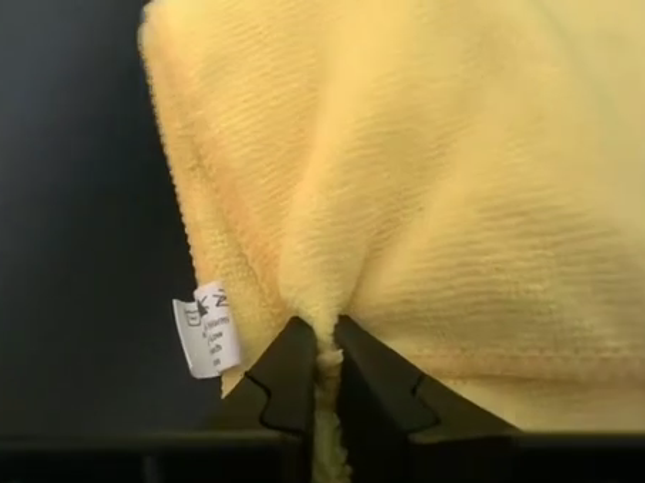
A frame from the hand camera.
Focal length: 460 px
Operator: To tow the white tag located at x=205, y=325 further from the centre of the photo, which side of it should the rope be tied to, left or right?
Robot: Left.
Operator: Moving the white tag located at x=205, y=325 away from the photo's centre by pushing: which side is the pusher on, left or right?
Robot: Right.
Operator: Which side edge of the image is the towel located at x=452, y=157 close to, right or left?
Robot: Right.
